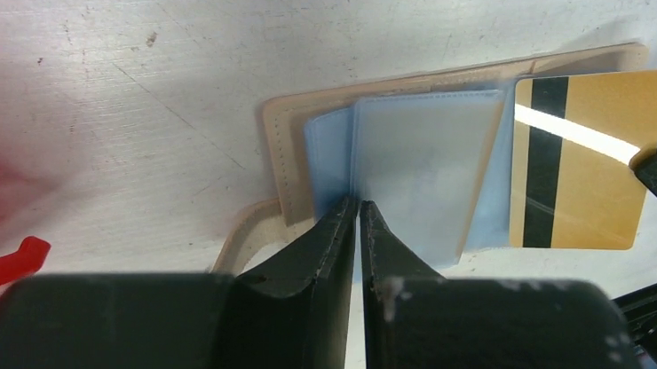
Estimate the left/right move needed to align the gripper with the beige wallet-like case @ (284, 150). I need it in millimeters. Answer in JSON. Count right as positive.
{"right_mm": -25}
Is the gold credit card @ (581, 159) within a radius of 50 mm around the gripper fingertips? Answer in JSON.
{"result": false}
